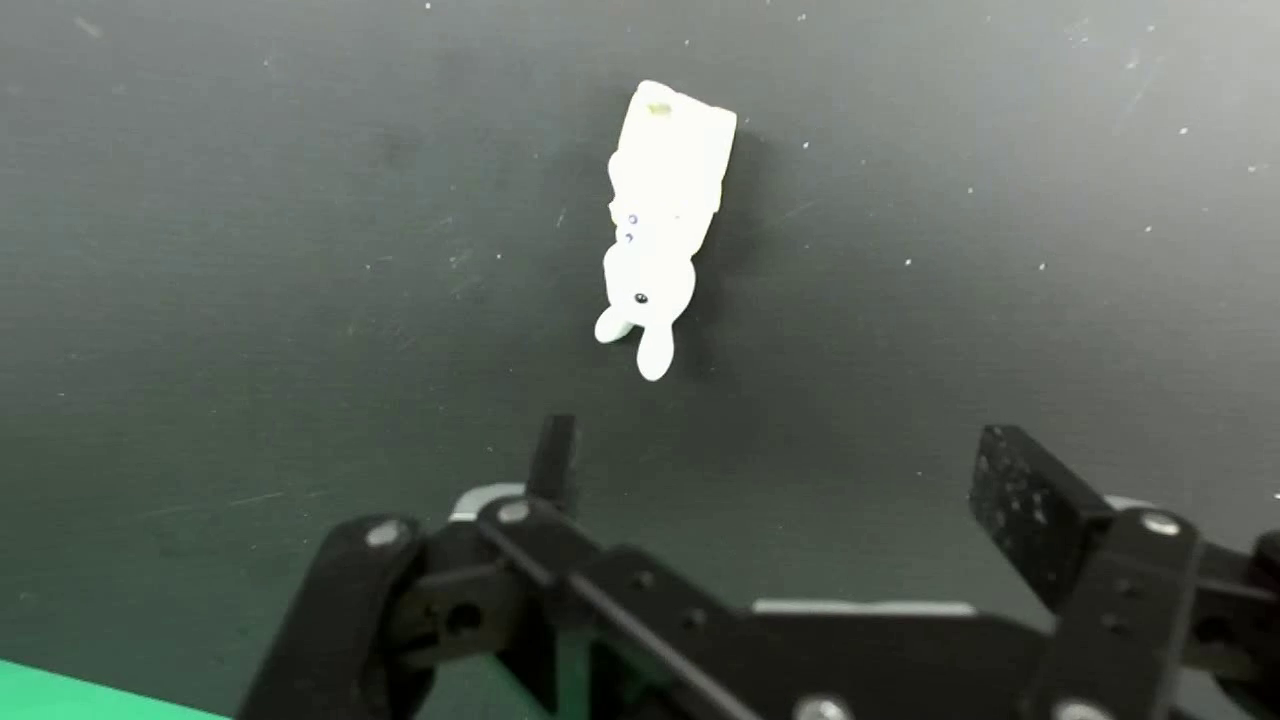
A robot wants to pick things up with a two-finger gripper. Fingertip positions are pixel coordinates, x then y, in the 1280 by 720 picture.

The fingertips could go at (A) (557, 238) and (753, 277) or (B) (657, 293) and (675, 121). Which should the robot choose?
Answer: A

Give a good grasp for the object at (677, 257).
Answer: [[586, 226], [735, 249]]

